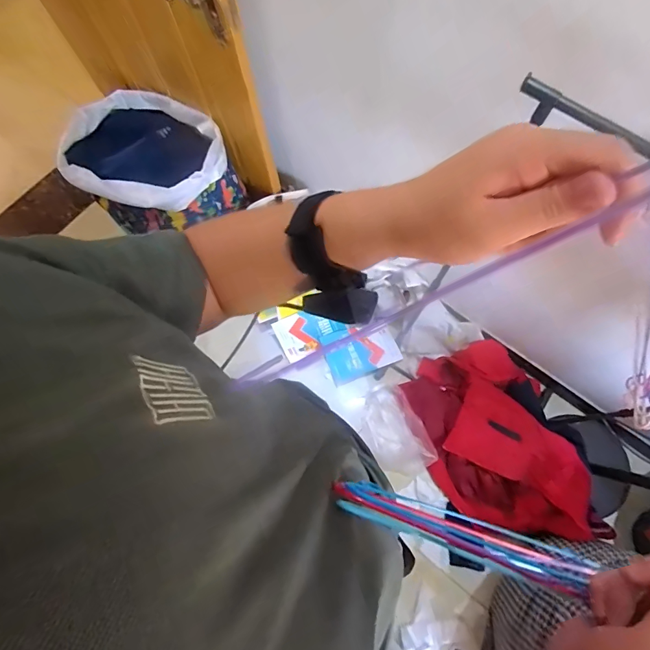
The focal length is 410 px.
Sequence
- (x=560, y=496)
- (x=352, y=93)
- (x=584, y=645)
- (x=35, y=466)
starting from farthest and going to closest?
(x=352, y=93) > (x=560, y=496) > (x=584, y=645) > (x=35, y=466)

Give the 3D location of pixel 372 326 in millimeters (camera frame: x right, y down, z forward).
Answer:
(186, 6, 1562)

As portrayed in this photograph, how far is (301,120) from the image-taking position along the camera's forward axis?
156.5 centimetres

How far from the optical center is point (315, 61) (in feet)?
4.62

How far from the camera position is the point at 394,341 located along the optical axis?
1561 mm

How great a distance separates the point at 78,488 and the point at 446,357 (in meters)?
1.46

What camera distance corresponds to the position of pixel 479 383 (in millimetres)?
1446

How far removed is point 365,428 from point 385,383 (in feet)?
0.61

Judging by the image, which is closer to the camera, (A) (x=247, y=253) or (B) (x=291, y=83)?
(A) (x=247, y=253)

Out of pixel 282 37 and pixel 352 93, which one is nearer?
pixel 282 37

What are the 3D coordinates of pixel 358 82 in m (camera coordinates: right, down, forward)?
(0.118, -0.839, 1.431)

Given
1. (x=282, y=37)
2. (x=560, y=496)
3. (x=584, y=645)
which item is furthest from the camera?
(x=282, y=37)

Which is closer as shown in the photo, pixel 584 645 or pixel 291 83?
pixel 584 645

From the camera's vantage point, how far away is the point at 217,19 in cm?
96.5

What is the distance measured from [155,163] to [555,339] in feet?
4.63

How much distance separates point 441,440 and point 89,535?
1387 mm

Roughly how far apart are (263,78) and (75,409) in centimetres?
152.7

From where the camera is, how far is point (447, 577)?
137.2 centimetres

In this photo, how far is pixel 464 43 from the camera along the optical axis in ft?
4.16

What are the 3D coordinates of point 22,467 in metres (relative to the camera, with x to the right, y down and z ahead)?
(-0.127, 0.060, 0.177)

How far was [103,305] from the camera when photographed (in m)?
0.26

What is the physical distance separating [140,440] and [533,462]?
1.35m

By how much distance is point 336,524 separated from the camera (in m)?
0.34
